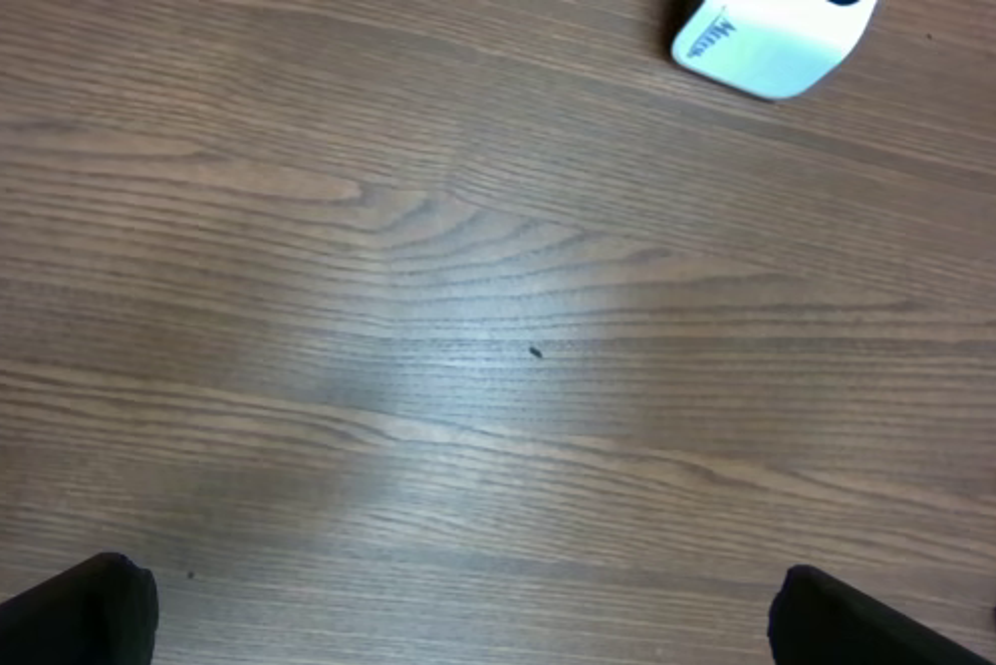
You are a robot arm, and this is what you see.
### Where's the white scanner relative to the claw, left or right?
Right.

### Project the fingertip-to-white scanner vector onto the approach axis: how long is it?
32.9 cm.

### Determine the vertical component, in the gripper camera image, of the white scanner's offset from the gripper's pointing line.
Up by 7.2 cm.

